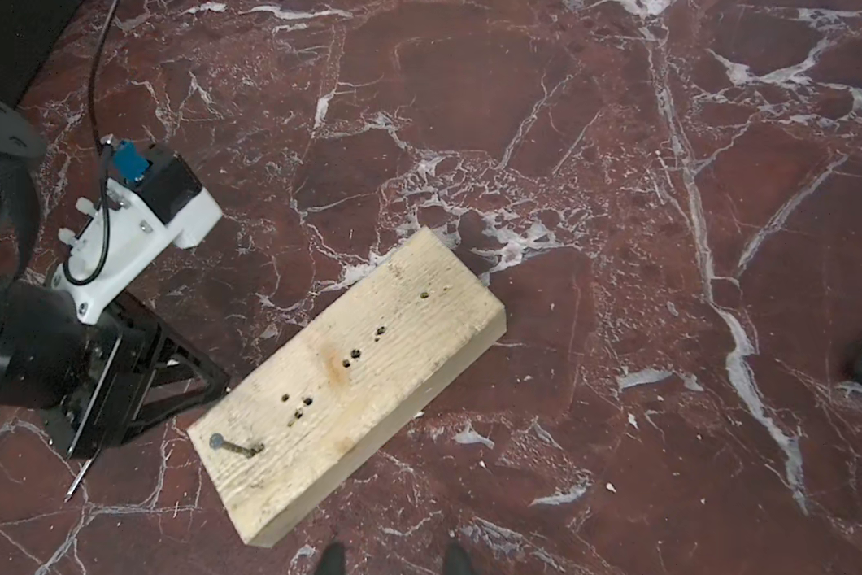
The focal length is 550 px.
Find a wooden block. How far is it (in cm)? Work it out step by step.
Position in the image: (368, 363)
Endpoints: (221, 496), (468, 270)
Size in pixels = √((468 − 221)² + (496 − 270)²) = 335 px
Actual size ≈ 20.0 cm
Distance = focal length × actual size ÷ size in pixels = 550 × 20.0 ÷ 335 = 32.8 cm
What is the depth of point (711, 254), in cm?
37.4
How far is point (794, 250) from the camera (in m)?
0.36
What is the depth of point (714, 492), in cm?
31.3
